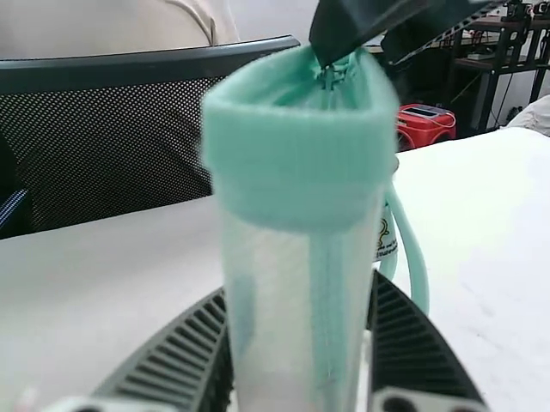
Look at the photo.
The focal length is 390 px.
What's the depth to the red basket near 425,125 (inches)? Return JSON.
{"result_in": 68.7}

Which object has the greater depth, the spot at 411,186 or the spot at 503,237? Return JSON.
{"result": "spot at 411,186"}

Which of the spot at 537,336 or the spot at 534,193 is the shorter distance from the camera? Return JSON.
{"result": "spot at 537,336"}

Q: distance between the red basket near 425,125 and the spot at 504,154 (inches)? Return JSON.
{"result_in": 49.5}

What distance separates the spot at 504,154 from the camera (inches)? Return JSON.
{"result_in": 22.3}

Distance of the spot at 546,384 from the lens (inches)? Return JSON.
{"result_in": 9.4}

